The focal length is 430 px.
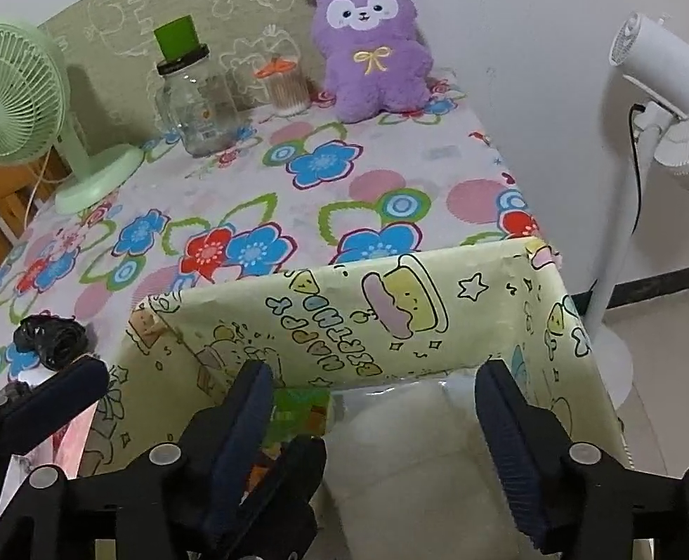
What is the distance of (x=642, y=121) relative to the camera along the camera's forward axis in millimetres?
478

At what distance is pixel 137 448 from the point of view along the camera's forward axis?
0.547 ft

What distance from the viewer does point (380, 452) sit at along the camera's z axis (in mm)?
184

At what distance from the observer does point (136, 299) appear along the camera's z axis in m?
0.365

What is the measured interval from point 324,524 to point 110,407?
0.113 metres

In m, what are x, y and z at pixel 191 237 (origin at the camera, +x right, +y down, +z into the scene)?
(-0.154, -0.042, 0.414)

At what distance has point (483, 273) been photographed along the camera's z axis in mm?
176

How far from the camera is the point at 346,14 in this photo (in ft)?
1.516

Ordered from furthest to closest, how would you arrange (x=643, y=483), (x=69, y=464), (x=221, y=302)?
(x=69, y=464) > (x=221, y=302) > (x=643, y=483)

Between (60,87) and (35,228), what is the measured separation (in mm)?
258

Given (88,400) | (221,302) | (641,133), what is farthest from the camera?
(641,133)

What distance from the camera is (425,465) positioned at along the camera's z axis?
0.566 ft

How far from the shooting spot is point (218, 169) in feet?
1.655

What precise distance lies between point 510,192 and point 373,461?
261mm

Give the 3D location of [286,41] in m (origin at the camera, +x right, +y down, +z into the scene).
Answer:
(-0.090, -0.350, 0.567)

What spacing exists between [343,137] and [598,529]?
479 mm

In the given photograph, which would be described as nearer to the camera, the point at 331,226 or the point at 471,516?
the point at 471,516

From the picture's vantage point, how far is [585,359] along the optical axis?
4.94 inches

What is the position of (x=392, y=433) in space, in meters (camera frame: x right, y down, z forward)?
(0.021, 0.070, 0.189)

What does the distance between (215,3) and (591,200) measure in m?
0.769

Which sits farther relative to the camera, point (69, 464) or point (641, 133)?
point (641, 133)

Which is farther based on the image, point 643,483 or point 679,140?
point 679,140

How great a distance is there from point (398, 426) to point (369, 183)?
0.262 m
